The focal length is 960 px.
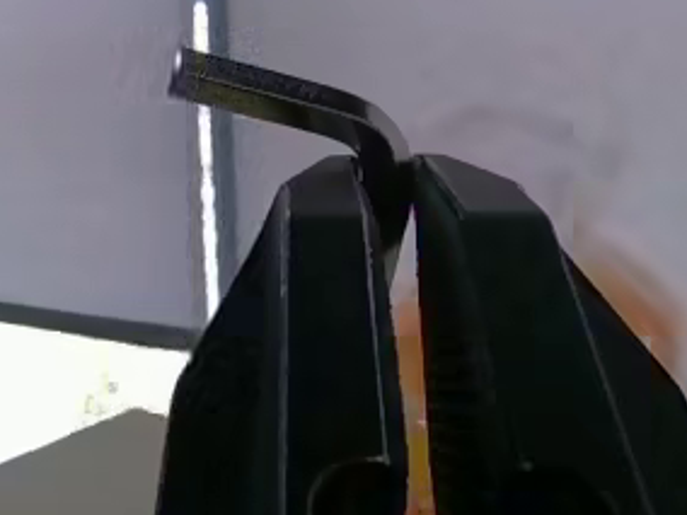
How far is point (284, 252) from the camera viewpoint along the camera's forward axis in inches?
2.99

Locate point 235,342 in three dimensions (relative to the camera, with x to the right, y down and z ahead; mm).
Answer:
(-8, 6, 71)

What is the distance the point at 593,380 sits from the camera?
2.72 inches

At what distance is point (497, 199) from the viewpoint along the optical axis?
0.084 m

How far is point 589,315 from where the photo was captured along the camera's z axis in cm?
7.4

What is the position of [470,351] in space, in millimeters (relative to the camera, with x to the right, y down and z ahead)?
(9, 7, 71)

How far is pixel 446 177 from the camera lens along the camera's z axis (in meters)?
0.090

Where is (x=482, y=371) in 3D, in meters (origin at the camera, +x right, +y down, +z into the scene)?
(0.010, 0.008, 0.069)

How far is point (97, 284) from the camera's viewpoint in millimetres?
901

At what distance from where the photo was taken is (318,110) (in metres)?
0.097

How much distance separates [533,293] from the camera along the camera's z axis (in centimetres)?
7.3

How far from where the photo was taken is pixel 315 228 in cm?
7.7
